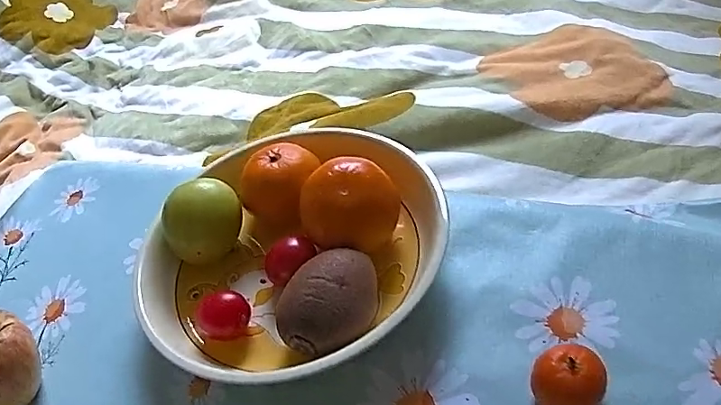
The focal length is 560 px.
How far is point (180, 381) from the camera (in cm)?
30.8
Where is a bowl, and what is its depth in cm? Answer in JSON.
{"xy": [156, 274], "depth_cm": 33.0}
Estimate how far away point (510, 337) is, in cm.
30.5
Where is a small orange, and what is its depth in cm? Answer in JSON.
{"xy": [346, 201], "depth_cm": 30.9}
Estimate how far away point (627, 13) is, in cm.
86.6
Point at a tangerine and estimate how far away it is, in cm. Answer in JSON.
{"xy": [272, 181], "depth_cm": 33.7}
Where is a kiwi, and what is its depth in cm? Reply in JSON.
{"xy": [327, 303], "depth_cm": 28.1}
